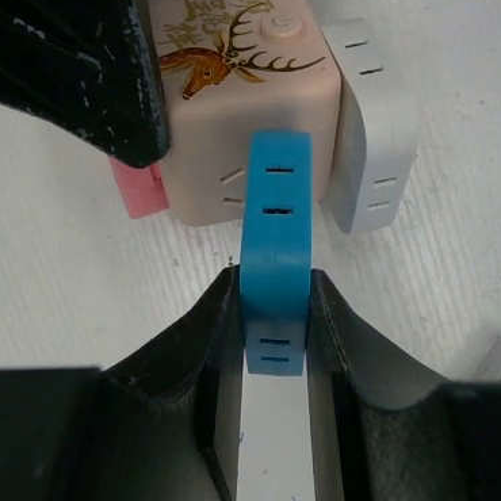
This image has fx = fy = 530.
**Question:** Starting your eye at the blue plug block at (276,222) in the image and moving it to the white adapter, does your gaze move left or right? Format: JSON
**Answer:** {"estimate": "right"}

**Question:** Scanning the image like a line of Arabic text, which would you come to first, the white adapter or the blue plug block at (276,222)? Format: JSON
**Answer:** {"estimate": "the white adapter"}

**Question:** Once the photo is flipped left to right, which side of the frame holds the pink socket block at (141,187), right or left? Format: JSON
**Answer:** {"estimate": "right"}

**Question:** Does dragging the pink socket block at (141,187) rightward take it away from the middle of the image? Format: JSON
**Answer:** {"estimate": "no"}

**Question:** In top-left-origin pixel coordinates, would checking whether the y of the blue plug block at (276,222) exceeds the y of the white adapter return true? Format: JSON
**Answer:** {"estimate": "yes"}

